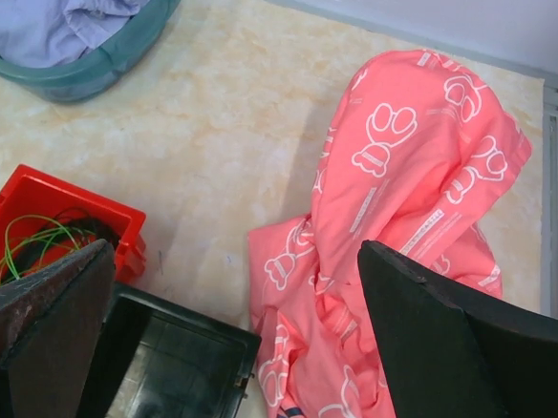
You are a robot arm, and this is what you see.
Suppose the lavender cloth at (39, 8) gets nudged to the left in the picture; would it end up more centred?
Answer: no
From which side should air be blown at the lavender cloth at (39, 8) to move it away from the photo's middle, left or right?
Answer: right
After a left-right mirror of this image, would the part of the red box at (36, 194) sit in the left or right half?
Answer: right
